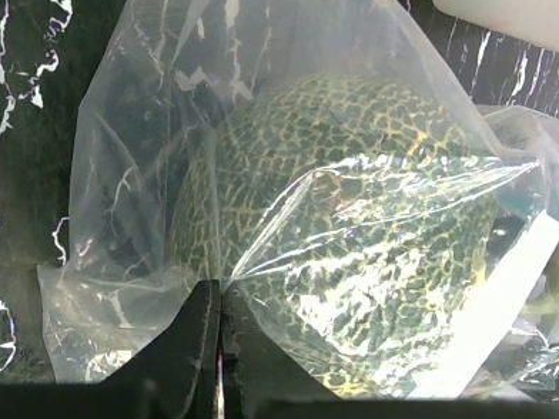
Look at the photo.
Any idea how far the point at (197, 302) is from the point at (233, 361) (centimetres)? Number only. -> 3.4
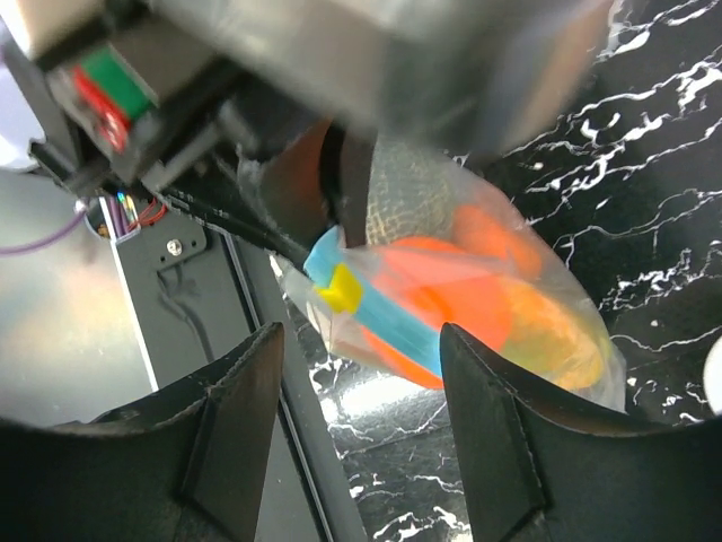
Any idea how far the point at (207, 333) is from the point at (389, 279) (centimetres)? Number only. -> 33.9
